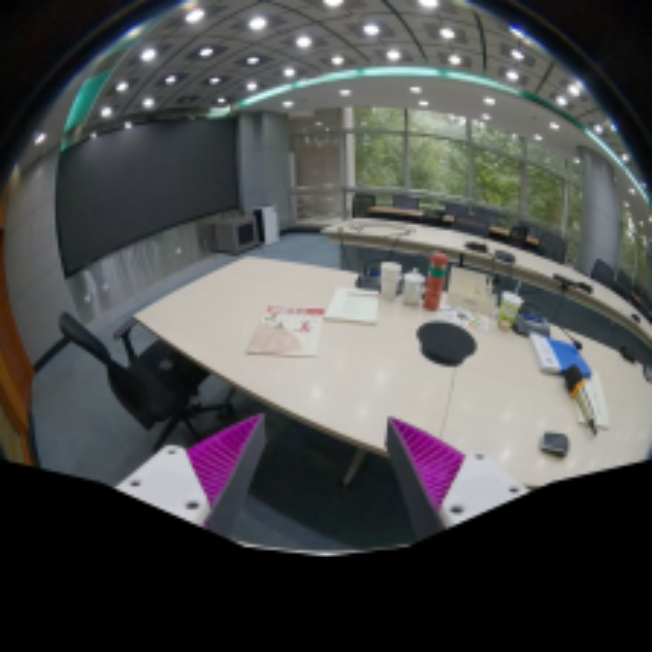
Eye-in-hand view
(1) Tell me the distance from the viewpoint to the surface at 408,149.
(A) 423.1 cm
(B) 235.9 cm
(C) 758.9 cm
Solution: (A)
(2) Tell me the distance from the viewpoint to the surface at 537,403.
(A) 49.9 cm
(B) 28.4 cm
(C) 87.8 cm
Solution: (A)
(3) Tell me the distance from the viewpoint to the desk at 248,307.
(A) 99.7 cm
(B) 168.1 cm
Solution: (A)
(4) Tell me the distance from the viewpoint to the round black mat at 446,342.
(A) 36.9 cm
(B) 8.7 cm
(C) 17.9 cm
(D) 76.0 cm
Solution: (D)
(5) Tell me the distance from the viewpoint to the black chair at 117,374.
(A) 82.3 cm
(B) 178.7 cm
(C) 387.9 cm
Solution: (A)
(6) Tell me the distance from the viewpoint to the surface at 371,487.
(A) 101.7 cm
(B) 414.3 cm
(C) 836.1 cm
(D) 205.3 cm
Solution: (A)
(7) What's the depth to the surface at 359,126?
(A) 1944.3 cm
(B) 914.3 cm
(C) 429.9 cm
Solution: (C)
